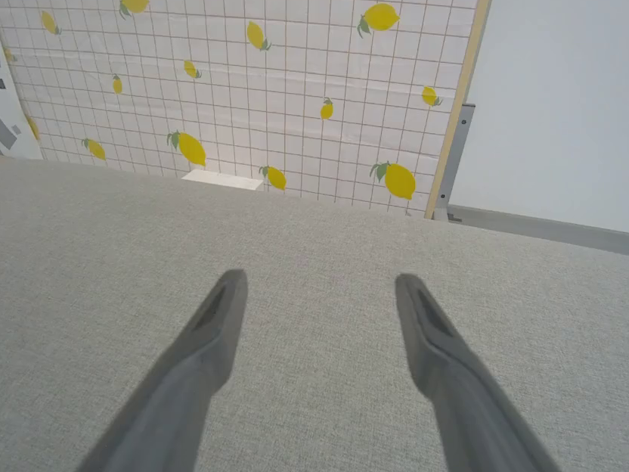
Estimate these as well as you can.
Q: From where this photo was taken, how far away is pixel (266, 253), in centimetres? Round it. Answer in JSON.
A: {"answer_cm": 38}
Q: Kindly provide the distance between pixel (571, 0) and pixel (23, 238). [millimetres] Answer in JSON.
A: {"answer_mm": 1144}
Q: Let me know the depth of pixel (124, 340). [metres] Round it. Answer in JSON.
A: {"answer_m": 0.27}
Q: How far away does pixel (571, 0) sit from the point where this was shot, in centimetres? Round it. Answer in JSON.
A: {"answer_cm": 85}
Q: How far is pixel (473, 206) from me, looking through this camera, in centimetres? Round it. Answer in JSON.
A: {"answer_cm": 116}
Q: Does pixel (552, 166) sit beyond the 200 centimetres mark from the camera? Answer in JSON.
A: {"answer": false}
